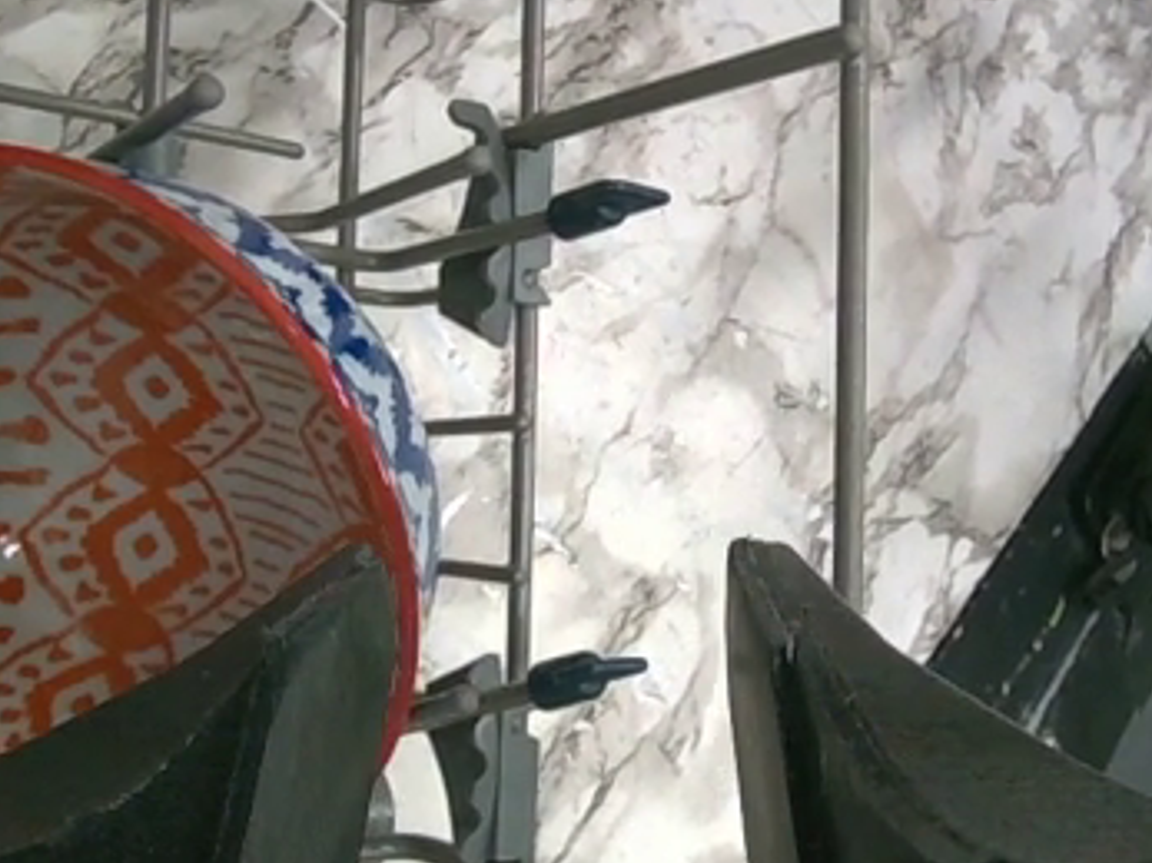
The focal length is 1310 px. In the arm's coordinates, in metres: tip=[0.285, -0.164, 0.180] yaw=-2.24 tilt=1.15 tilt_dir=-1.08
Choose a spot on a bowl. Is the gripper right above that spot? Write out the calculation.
Bowl: at (184, 423)
Spot straight below the gripper: (143, 571)
Offset right in the image ~ 0.000 m
Offset up in the image ~ 0.026 m
Image right, in the arm's axes = (cos(yaw), sin(yaw)) = (cos(-2.24), sin(-2.24)) = (-0.620, -0.784)
Image up, in the arm's axes = (-sin(yaw), cos(yaw)) = (0.784, -0.620)
Move = offset right * image right + offset up * image up = 0.000 * (-0.620, -0.784) + 0.026 * (0.784, -0.620) = (0.020, -0.016) m
Goal = tip + move = (0.285, -0.164) + (0.020, -0.016) = (0.305, -0.180) m
Distance to move = sqrt(0.020**2 + (-0.016)**2) = 0.026 m
Lined up (within 0.02 m)? 0.026 >= 0.02, so no
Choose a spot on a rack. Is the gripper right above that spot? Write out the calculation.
Rack: at (486, 848)
Spot straight below the gripper: (143, 571)
Offset right in the image ~ 0.057 m
Offset up in the image ~ -0.053 m
Image right, in the arm's axes = (cos(yaw), sin(yaw)) = (cos(-2.24), sin(-2.24)) = (-0.620, -0.784)
Image up, in the arm's axes = (-sin(yaw), cos(yaw)) = (0.784, -0.620)
Move = offset right * image right + offset up * image up = 0.057 * (-0.620, -0.784) + (-0.053) * (0.784, -0.620) = (-0.077, -0.012) m
Goal = tip + move = (0.285, -0.164) + (-0.077, -0.012) = (0.208, -0.176) m
Distance to move = sqrt((-0.077)**2 + (-0.012)**2) = 0.078 m
Lined up (within 0.02 m)? 0.078 >= 0.02, so no
